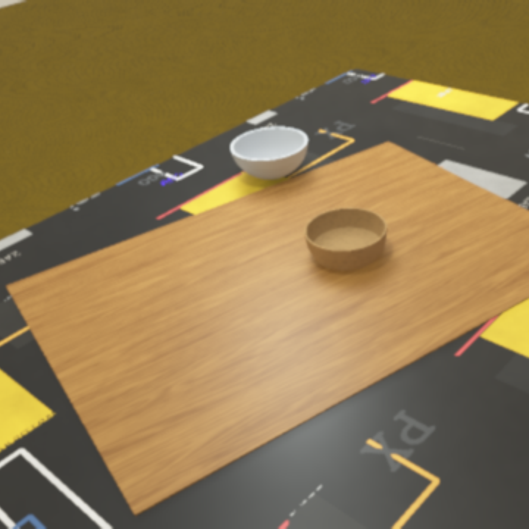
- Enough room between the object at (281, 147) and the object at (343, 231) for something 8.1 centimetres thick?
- yes
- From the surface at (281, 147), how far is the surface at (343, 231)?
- 21.2 centimetres
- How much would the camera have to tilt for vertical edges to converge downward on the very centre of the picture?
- 57°
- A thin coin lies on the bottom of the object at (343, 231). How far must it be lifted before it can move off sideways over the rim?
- 2.1 centimetres
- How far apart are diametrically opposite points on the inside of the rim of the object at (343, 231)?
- 7.9 centimetres
